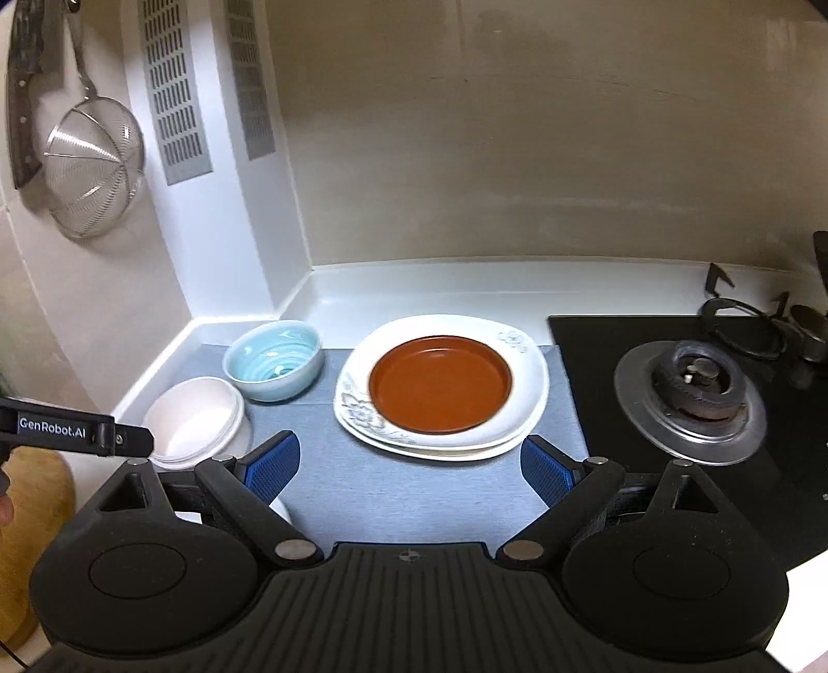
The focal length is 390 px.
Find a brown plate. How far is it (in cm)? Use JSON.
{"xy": [429, 384], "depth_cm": 40.3}
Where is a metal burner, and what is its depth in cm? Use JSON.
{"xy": [728, 440], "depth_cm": 28.7}
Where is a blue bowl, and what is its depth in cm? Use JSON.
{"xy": [271, 363], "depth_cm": 47.2}
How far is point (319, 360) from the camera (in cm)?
42.9
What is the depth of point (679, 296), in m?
0.525
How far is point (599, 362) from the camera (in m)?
0.422
